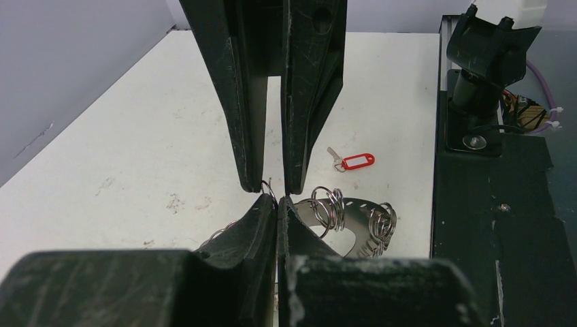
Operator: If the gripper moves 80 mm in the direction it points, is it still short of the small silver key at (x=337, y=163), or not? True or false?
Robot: True.
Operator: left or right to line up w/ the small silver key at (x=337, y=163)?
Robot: Looks like right.
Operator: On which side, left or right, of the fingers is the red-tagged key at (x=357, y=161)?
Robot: My answer: right.
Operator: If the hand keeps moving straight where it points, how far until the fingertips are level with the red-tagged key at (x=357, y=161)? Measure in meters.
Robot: Still 0.200 m.
